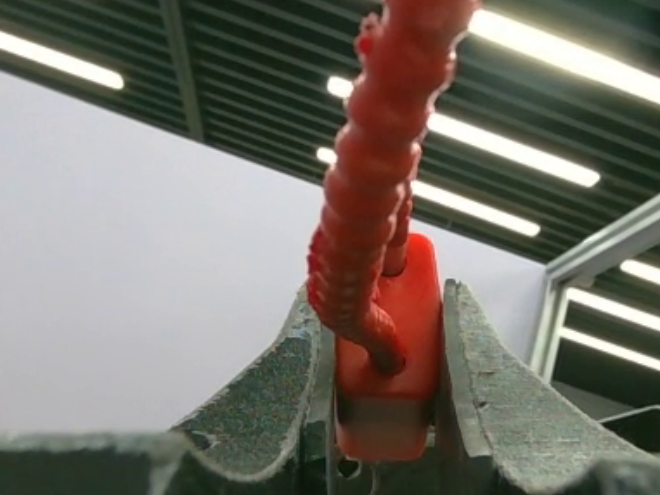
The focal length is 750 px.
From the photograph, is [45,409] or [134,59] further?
[134,59]

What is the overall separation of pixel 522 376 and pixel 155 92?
378.6 centimetres

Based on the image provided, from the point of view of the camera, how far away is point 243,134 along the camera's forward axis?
3767 millimetres

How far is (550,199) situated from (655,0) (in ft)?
4.887

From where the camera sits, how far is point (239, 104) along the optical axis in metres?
3.493

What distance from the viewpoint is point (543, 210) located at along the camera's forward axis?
3490 mm

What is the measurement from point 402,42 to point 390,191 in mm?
16

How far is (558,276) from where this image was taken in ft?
3.032

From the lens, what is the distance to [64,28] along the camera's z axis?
3408 millimetres

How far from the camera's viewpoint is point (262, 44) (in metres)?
2.940

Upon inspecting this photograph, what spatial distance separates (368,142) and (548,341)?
0.916m

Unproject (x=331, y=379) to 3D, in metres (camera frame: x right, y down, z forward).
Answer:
(0.001, 0.019, 0.110)

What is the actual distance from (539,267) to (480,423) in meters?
0.917

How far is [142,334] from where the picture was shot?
90.2cm

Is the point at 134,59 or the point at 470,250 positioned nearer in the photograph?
the point at 470,250

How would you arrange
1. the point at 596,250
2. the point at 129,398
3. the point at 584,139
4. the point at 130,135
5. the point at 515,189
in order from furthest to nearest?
the point at 515,189 > the point at 584,139 > the point at 130,135 > the point at 129,398 > the point at 596,250

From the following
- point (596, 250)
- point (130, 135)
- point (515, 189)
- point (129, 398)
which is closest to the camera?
point (596, 250)

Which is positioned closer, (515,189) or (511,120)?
(511,120)

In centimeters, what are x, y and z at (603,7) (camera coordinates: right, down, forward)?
(80.4, -70.5, 209.7)

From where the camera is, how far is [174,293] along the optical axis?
91.7 cm

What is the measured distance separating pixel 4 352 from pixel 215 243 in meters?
0.262

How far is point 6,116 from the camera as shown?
95.3cm

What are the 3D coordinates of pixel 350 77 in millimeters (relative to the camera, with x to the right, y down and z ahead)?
(86, -672, 2922)
